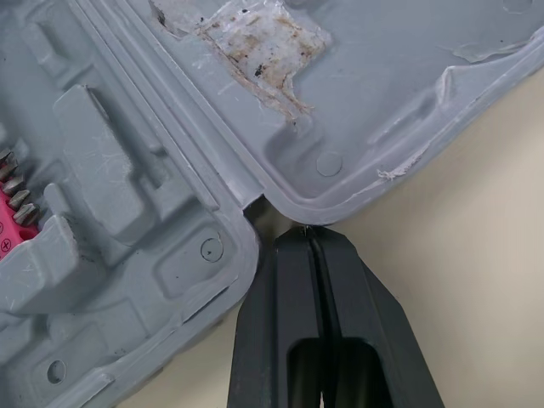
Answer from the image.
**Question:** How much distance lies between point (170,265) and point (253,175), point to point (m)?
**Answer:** The 3D distance between point (170,265) and point (253,175) comes to 0.044 meters.

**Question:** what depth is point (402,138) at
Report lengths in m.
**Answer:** Looking through the camera, point (402,138) is about 0.089 meters away.

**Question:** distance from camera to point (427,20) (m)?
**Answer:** The estimated depth of point (427,20) from the camera is 0.108 meters.

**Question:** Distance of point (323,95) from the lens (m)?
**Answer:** The estimated depth of point (323,95) from the camera is 0.107 meters.

